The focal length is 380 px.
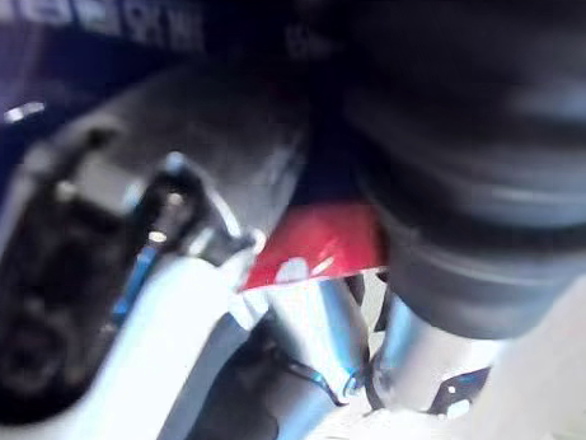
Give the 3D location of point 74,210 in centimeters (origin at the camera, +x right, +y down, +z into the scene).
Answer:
(-5.3, -0.2, 9.7)

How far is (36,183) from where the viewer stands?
3.80 inches

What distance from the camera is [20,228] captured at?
9.6 centimetres

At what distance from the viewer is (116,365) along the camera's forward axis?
99 millimetres

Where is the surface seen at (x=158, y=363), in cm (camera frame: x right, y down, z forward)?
(-3.6, 3.8, 10.4)

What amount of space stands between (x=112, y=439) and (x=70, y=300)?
0.04 meters

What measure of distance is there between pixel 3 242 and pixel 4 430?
0.146 ft

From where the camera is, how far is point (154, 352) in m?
0.10

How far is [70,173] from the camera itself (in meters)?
0.10

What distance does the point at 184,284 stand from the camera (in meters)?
0.10

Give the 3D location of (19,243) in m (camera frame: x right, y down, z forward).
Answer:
(-0.065, 0.006, 0.097)

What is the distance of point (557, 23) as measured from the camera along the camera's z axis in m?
0.09

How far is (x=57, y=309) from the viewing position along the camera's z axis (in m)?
0.10

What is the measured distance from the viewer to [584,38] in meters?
0.09
